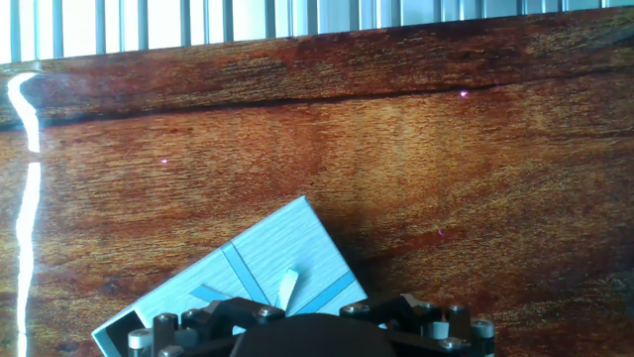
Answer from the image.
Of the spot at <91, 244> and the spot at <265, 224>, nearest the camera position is the spot at <265, 224>.
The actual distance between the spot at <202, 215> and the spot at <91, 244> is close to 10 cm.
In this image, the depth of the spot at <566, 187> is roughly 42 cm.
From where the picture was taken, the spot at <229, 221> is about 42 cm away.
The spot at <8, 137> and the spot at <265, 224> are 26 cm apart.
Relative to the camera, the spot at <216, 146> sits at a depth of 42 cm.
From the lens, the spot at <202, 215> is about 41 cm away.
